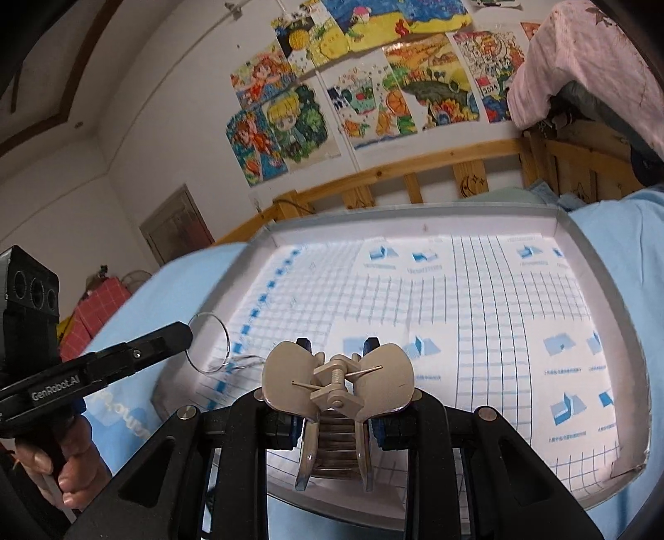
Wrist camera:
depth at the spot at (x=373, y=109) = 30.9 in
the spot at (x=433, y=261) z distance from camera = 8.3 in
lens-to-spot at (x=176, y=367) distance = 7.5 in
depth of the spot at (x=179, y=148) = 45.4 in
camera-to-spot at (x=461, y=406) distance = 4.8 in
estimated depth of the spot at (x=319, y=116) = 34.0 in
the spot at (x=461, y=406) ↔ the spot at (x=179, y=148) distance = 65.2 in
